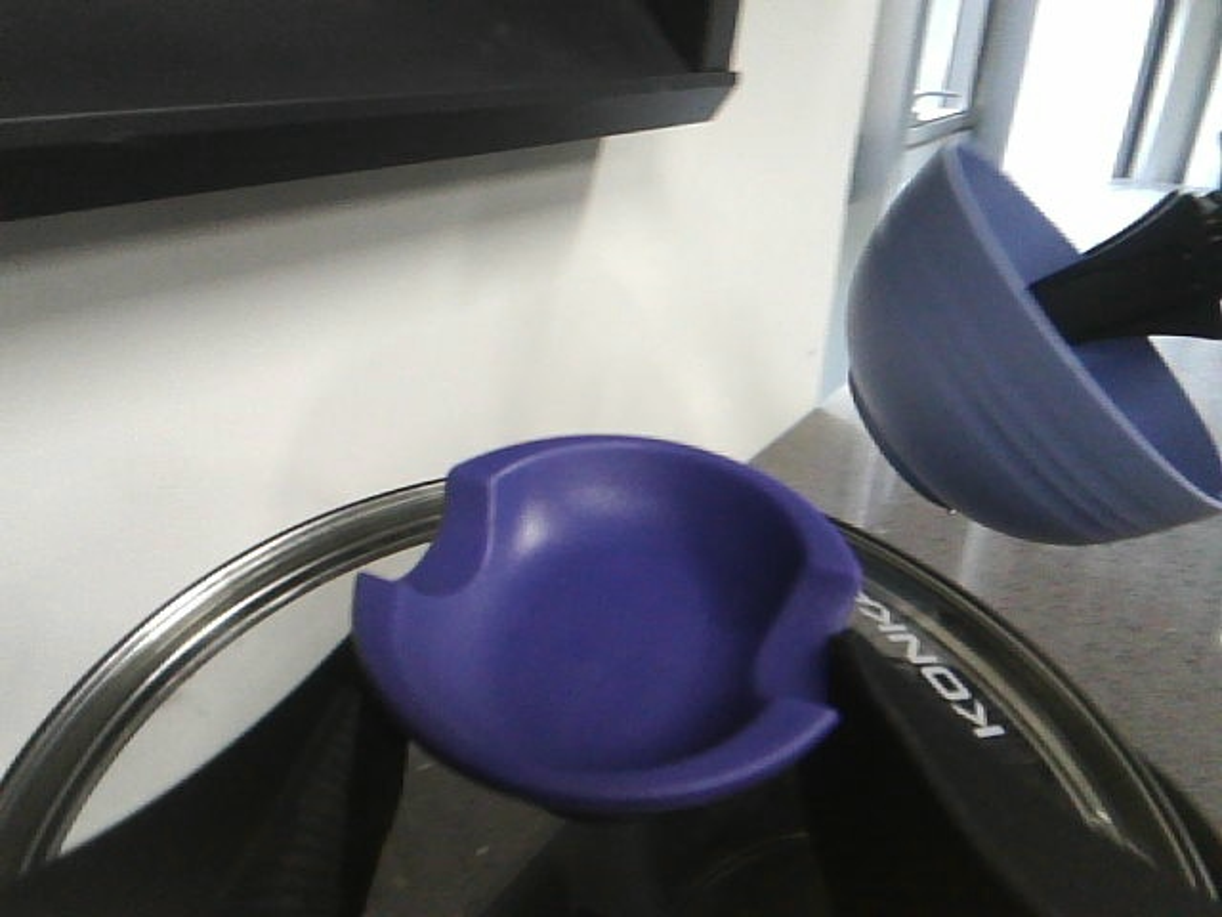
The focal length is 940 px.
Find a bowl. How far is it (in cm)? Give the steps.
Pixel: (1012, 383)
Opposite edges: (879, 226), (1130, 538)
Span in pixels = √((1130 - 879)² + (538 - 226)²) = 400 px
Real span ≈ 12.4 cm
Depth = focal length · real span / span in pixels = 940 · 12.4 / 400 = 29.1 cm
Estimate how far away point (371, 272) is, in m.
0.389
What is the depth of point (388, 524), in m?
0.192
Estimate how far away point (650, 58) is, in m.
0.416
